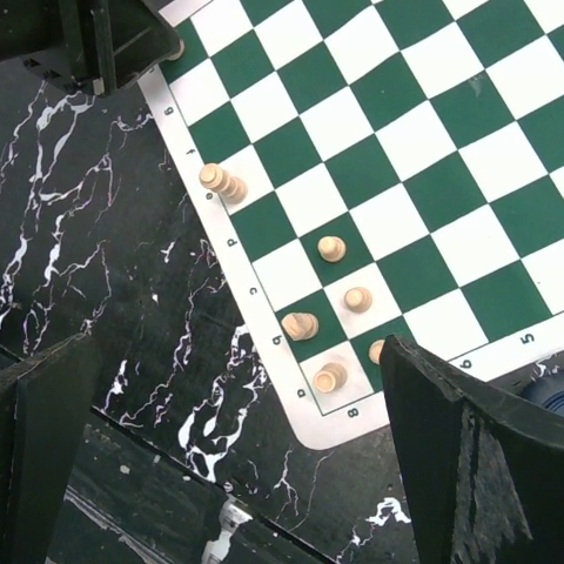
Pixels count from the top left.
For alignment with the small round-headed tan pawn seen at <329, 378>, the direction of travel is right.
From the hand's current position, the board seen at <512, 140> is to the right.
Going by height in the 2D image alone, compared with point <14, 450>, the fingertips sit higher.
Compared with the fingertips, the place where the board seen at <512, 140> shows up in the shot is higher.
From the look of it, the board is 29.7 centimetres from the camera.
